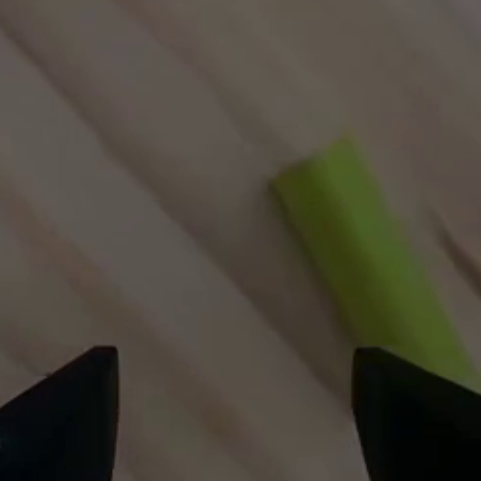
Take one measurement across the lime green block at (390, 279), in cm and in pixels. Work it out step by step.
Real size: about 2.3 cm
Edges: (340, 307), (418, 264)
Size in the image = sqrt((418 - 340)^2 + (307 - 264)^2) = 89 px
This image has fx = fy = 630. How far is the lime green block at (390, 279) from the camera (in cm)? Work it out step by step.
Depth = focal length * real size / size in the image = 630 * 2.3 / 89 = 16.3 cm
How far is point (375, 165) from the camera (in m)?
0.17
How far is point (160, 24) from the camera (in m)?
0.16
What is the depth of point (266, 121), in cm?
16.5
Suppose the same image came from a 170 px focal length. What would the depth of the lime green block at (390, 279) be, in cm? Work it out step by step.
Depth = focal length * real size / size in the image = 170 * 2.3 / 89 = 4.4 cm
